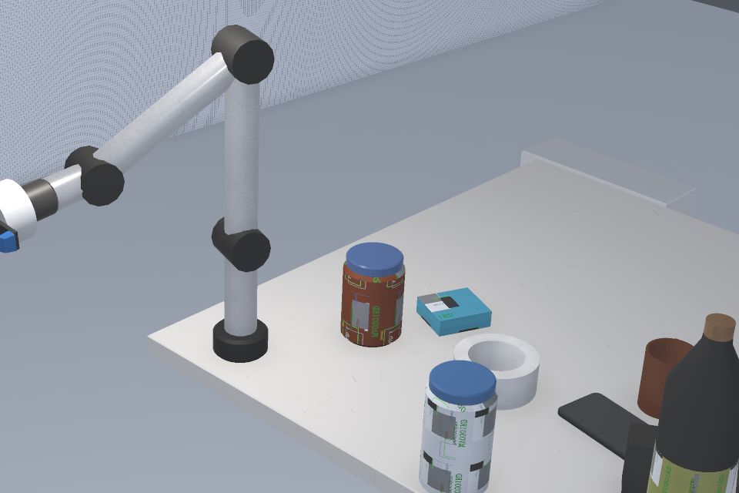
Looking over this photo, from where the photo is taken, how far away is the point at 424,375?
187.4 cm

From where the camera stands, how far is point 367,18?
5287 millimetres

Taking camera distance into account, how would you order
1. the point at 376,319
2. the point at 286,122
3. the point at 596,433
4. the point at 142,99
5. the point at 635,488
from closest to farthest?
the point at 635,488, the point at 596,433, the point at 376,319, the point at 142,99, the point at 286,122

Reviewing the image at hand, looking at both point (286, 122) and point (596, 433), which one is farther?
point (286, 122)

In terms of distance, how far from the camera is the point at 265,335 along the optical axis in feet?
6.190

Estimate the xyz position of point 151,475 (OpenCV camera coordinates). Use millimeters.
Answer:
(-484, 507, 3091)

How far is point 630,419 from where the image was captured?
178.8 cm

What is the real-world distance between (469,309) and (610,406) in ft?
0.889

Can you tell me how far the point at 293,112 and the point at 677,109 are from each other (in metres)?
1.443

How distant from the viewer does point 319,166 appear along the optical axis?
462.7cm

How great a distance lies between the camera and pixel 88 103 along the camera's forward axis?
4.478 m

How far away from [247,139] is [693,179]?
3173 millimetres

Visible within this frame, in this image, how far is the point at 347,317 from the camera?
1923mm

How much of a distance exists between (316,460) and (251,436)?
0.176 metres

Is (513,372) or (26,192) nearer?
(26,192)

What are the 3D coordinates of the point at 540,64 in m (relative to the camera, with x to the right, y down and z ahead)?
(0.687, -0.733, 5.619)

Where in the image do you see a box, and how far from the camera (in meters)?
(453,311), 1.978 meters

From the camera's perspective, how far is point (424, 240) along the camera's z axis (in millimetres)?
2230
